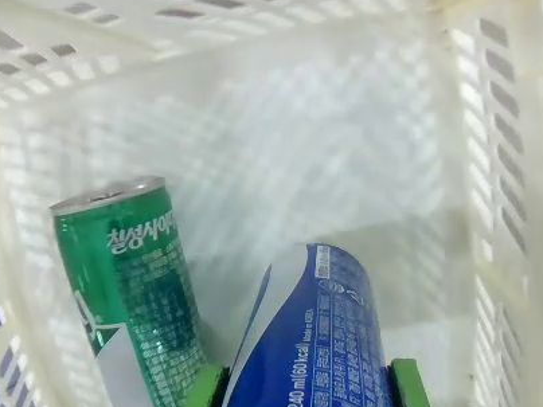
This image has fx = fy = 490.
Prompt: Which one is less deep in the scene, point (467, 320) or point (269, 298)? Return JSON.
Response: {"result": "point (269, 298)"}

